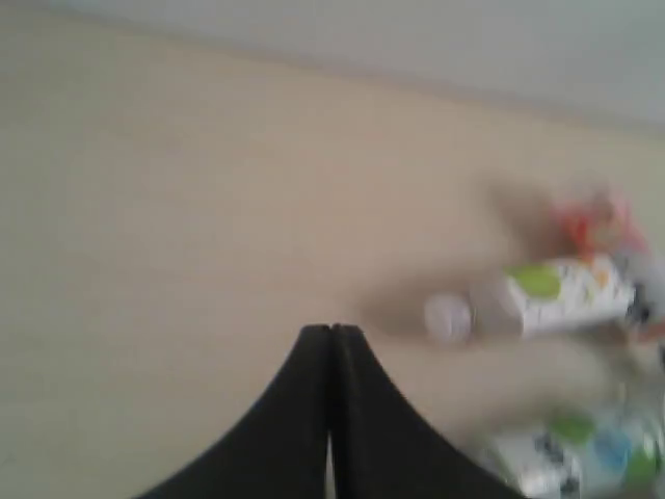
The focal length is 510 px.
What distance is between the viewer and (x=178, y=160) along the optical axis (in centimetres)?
46.3

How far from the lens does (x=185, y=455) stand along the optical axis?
14.09 inches

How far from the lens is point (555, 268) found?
43.5 cm

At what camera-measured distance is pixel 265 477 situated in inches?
2.42

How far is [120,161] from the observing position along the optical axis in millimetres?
448

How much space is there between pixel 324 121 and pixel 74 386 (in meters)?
0.326

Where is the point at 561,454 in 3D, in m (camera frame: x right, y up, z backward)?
(0.159, -0.157, -0.355)

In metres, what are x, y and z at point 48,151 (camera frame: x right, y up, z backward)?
(-0.239, 0.064, -0.437)

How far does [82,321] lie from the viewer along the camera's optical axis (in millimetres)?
379

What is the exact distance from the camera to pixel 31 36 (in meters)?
0.492

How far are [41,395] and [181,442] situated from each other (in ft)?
0.327

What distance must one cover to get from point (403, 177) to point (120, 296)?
28.5 cm

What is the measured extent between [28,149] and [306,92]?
0.863ft

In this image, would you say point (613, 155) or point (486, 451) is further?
point (613, 155)

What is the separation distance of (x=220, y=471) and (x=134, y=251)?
379 millimetres

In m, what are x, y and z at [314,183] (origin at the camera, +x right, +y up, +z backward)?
(-0.016, 0.041, -0.487)

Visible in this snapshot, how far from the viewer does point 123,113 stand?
47.3 cm

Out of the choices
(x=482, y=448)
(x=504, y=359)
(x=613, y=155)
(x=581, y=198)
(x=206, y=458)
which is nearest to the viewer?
(x=206, y=458)

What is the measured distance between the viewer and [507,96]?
24.23 inches

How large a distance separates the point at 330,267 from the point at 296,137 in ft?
0.468

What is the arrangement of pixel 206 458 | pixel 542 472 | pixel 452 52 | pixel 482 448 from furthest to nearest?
1. pixel 452 52
2. pixel 482 448
3. pixel 542 472
4. pixel 206 458

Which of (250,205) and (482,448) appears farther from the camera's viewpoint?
(250,205)
